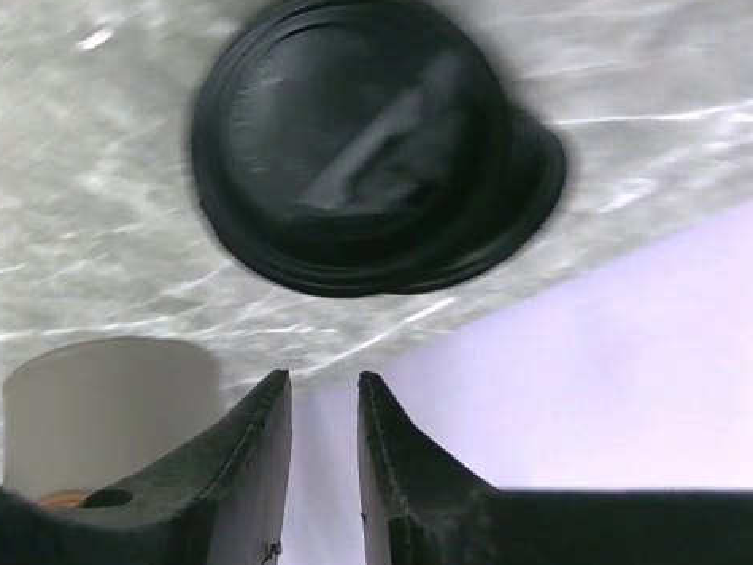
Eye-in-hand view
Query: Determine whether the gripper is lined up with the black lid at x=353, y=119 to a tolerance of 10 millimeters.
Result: no
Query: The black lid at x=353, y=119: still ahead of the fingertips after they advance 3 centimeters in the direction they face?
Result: yes
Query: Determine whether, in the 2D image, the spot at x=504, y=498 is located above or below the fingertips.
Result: below
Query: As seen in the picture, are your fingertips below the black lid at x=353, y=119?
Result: yes
